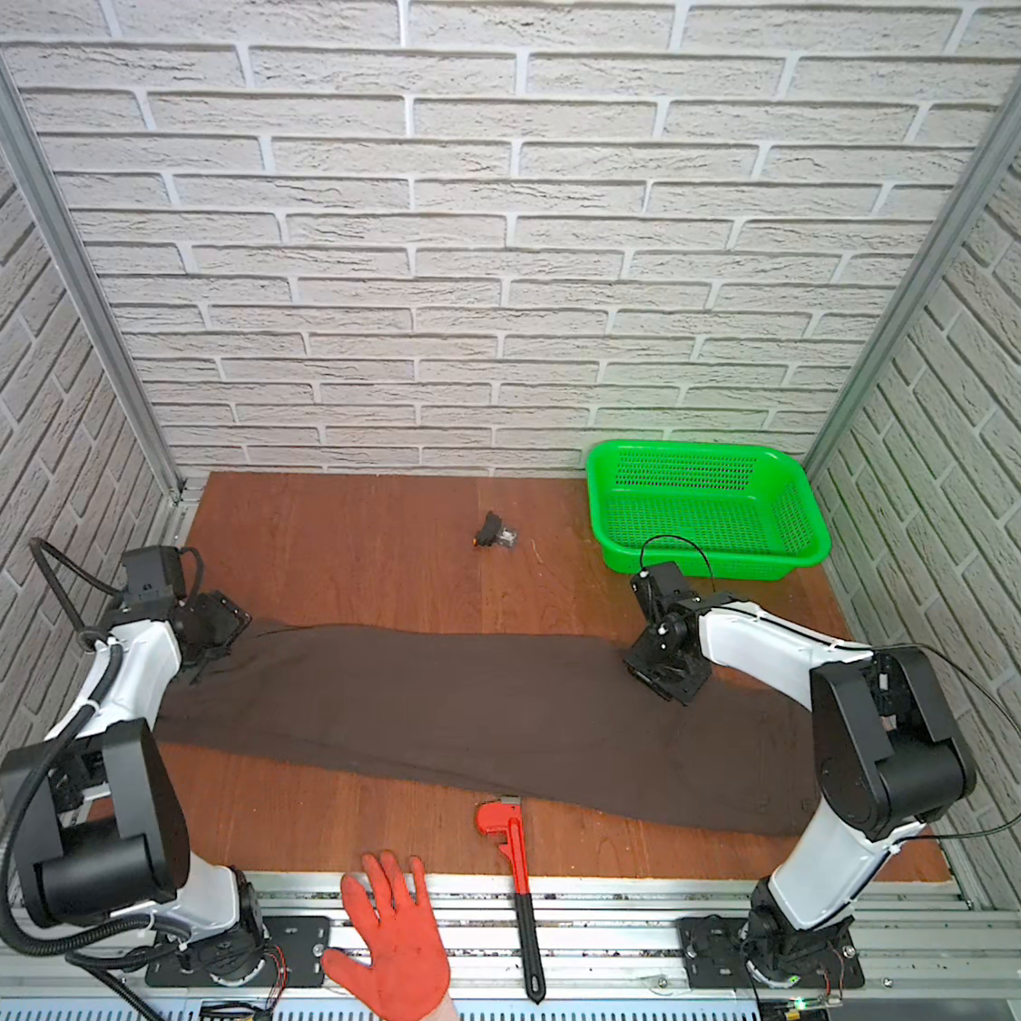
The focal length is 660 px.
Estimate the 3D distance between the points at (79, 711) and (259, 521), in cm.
71.1
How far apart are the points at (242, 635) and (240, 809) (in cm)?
23.2
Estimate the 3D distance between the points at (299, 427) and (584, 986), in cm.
94.8
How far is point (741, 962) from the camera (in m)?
0.745
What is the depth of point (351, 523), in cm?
118.6
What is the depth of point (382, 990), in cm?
72.2
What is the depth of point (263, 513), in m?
1.197
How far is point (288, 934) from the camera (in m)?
0.761
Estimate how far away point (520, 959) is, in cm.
75.3
